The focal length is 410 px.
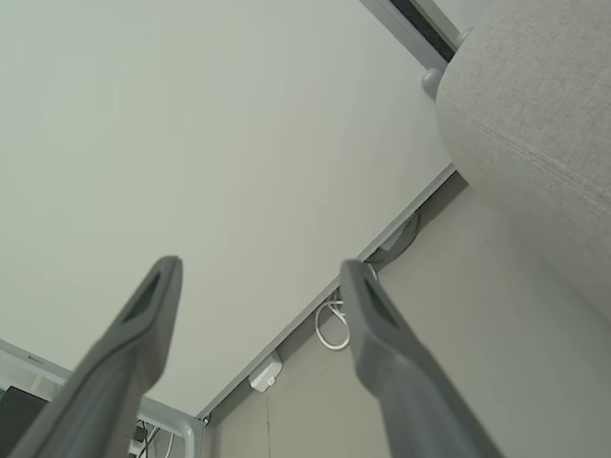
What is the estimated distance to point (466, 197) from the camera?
0.820 metres

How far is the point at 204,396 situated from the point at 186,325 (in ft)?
0.791

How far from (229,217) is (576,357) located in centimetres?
56.7

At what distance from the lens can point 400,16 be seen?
658 millimetres

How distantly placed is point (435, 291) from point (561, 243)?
473 mm

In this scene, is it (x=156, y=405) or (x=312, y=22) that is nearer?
(x=312, y=22)

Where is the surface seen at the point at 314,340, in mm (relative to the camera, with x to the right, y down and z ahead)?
(18, 260, 933)

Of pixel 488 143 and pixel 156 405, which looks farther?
pixel 156 405

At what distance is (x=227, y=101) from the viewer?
663 millimetres

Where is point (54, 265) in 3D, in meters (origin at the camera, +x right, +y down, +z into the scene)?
(-0.492, 0.070, 0.737)

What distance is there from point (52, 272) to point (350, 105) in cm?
64.7

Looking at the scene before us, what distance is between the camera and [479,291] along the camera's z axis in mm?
675

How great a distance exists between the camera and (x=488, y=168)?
35.9 centimetres

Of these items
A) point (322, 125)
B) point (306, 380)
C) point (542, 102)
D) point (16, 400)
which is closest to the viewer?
point (542, 102)

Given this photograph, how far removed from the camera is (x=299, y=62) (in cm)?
65.8

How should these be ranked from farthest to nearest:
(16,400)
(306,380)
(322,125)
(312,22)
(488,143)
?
(16,400)
(306,380)
(322,125)
(312,22)
(488,143)

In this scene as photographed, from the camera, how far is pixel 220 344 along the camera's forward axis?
2.943 ft

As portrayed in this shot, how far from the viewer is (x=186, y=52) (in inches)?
24.33

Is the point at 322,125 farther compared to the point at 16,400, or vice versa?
the point at 16,400

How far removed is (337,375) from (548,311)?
405 mm

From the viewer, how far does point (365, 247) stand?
0.841 m

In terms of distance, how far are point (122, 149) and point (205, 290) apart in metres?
0.326

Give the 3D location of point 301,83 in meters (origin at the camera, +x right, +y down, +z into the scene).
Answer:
(-0.008, -0.239, 0.672)
